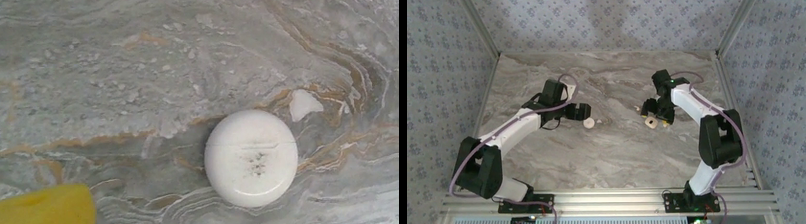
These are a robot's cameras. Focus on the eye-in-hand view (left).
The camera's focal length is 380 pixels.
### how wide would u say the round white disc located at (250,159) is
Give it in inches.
1.9 in

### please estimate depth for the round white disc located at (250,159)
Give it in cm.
18.7 cm

